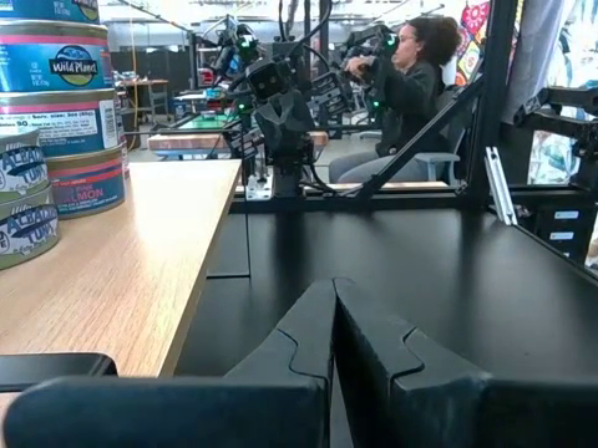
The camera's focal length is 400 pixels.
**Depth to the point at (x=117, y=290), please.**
19.0 cm

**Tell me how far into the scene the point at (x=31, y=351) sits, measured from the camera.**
14.8 cm

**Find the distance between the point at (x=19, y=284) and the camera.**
19.5 cm

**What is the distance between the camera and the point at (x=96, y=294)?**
18.6 cm

